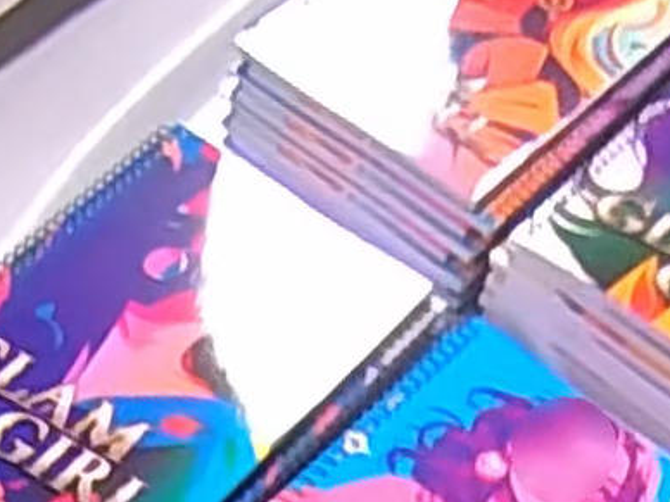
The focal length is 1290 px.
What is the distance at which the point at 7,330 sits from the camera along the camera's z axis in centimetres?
52.2

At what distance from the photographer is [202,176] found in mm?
582

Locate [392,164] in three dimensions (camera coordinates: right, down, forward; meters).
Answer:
(0.025, -0.039, 0.609)

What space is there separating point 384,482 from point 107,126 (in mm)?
272

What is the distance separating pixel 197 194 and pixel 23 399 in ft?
0.421

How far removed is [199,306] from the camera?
0.543 m

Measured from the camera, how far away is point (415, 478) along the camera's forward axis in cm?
49.8

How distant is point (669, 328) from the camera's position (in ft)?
1.825

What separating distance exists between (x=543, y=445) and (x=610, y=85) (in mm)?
203

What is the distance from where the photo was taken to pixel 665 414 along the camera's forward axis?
0.558m

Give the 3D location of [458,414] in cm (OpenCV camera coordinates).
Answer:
(4.8, 6.5, 51.9)

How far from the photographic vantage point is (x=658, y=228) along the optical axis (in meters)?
0.587

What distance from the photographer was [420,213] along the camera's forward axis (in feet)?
1.984

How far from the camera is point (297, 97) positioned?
0.627 m

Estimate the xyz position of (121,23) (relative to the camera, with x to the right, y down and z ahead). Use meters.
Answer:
(-0.117, -0.125, 0.709)

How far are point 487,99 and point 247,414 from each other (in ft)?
0.676

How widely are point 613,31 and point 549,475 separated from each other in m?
0.250
